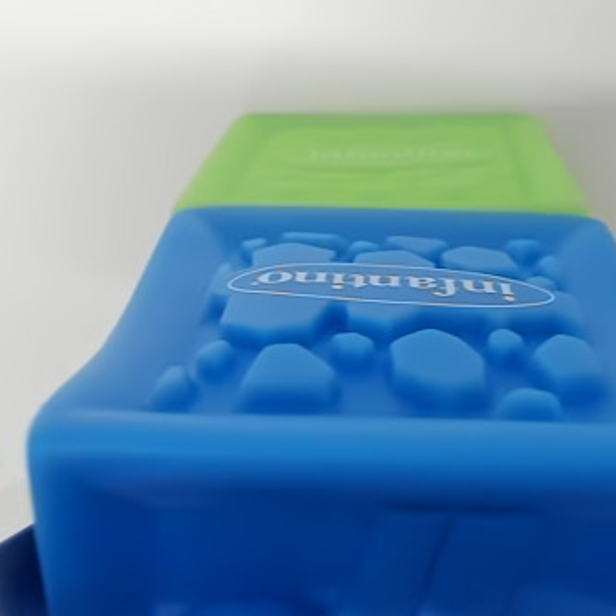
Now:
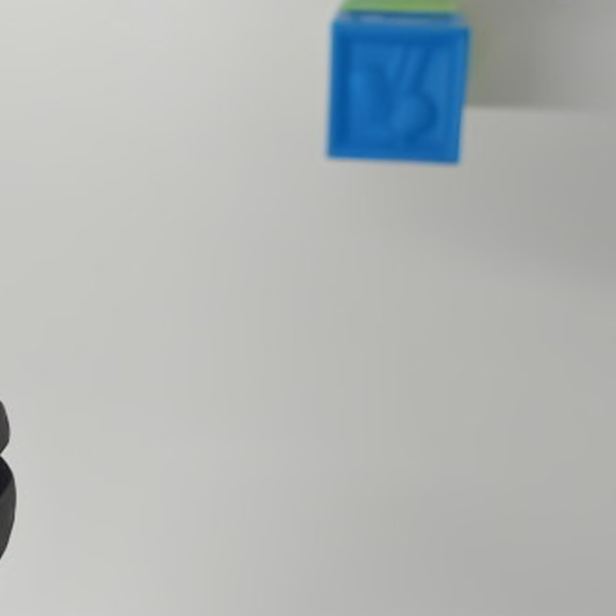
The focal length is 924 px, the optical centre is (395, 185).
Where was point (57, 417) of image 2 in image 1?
out of view
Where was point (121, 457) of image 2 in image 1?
out of view
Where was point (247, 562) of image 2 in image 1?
out of view
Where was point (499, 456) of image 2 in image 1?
out of view
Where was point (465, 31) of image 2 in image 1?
out of view
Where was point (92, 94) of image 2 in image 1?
out of view
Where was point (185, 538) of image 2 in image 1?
out of view
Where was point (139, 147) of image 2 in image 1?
out of view
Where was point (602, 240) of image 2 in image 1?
out of view
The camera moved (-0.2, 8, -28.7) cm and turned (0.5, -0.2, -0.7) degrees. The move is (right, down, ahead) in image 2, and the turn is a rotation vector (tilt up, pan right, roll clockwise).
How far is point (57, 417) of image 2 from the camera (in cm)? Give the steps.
In image 1: out of view, so can't triangulate
Depth ≈ 52.3 cm
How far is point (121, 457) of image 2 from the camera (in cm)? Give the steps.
In image 1: out of view, so can't triangulate
Depth ≈ 53.0 cm
